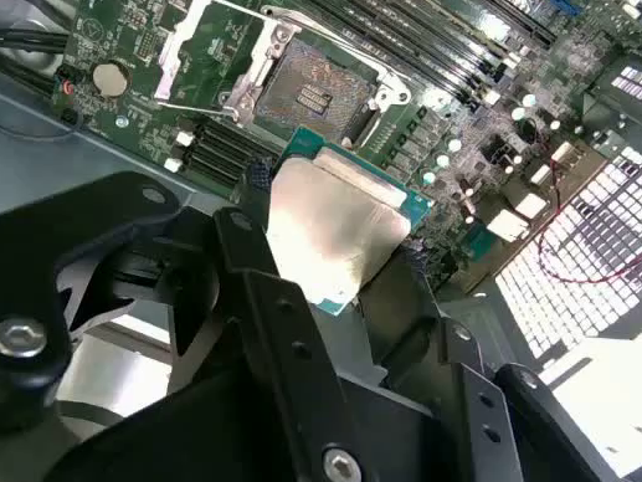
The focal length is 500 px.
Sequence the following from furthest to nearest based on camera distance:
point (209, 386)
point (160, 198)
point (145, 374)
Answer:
point (145, 374), point (160, 198), point (209, 386)

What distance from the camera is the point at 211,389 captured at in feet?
0.24

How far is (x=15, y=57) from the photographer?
302mm

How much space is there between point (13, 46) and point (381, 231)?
0.901ft

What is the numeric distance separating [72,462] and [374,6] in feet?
0.91

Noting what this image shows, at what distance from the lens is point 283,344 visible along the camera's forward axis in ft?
0.26

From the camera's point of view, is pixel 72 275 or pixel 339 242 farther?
pixel 339 242

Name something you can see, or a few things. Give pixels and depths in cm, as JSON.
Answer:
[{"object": "cpu", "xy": [332, 229], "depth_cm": 15.0}]

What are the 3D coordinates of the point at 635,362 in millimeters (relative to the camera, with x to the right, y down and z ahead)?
(151, 58, 242)

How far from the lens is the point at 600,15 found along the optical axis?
289mm

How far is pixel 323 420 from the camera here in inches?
2.66

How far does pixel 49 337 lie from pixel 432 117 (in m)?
0.28

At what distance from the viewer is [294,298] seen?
91mm

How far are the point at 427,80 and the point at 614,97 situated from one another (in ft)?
0.35

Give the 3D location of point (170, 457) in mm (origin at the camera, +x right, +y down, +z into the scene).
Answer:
(-19, 28, 61)

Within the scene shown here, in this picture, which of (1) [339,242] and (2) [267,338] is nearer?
(2) [267,338]

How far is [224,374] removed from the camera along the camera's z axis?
0.254ft

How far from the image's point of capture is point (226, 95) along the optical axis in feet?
1.00
